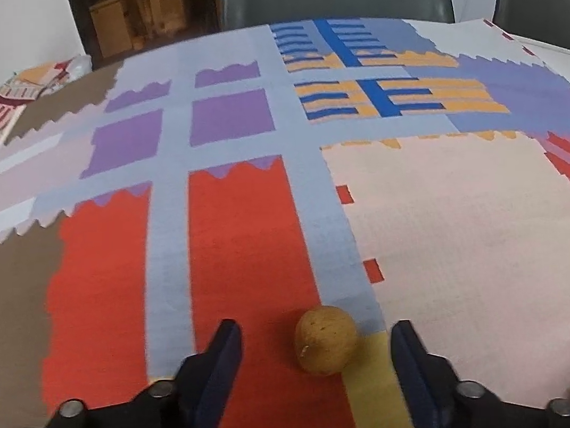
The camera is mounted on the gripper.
Which way should I slide the crop box to centre the patchwork-printed cloth at 386,170, left or right? Answer: right
Hit the patchwork-printed cloth at 386,170 from its right side, as seen in the image: would it move toward the picture's middle? Answer: yes
